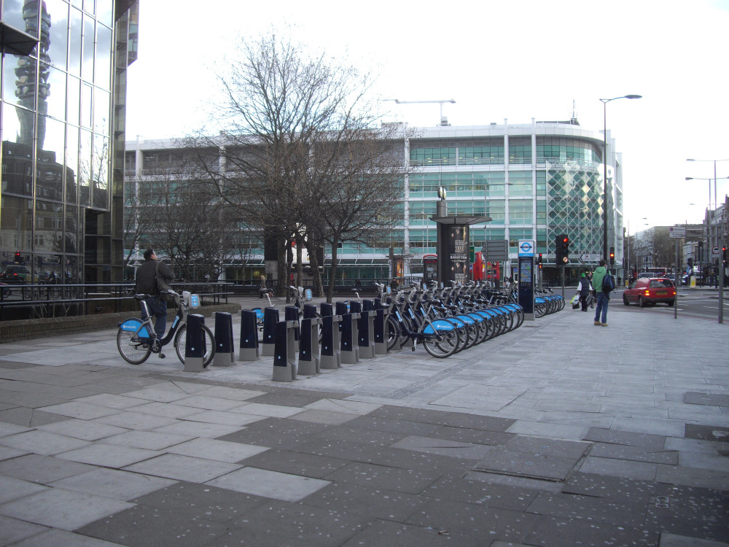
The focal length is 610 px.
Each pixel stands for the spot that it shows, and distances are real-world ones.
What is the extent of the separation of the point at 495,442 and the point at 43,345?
9.39 metres

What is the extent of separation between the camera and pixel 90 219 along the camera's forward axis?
20953mm

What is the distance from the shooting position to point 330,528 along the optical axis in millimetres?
3557

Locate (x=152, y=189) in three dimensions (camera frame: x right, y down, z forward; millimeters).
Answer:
(-12361, -4915, 35469)

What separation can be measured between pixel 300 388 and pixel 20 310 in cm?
1128

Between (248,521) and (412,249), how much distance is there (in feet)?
217

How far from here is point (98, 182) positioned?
19875 millimetres

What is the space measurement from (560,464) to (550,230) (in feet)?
224

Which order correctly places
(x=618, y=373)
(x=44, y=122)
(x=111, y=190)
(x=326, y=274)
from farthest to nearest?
(x=326, y=274)
(x=111, y=190)
(x=44, y=122)
(x=618, y=373)

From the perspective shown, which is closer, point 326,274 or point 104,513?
point 104,513

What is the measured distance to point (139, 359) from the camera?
9352 mm

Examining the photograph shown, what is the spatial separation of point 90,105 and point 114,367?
1316 centimetres

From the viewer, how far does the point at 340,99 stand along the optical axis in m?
26.9

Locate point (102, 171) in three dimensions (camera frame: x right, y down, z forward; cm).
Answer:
(-867, -336, 2009)

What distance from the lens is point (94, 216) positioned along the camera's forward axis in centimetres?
2091

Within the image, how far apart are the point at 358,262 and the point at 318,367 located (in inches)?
2430

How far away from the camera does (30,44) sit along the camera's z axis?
53.2ft

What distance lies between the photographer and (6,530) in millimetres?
3471

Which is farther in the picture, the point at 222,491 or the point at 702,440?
the point at 702,440

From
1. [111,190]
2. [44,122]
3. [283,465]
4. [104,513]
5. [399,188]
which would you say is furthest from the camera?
[399,188]

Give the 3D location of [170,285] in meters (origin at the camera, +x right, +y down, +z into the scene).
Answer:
(-5.83, 0.36, 18.30)

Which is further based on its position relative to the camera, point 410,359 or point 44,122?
point 44,122

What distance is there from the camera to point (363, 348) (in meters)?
10.5
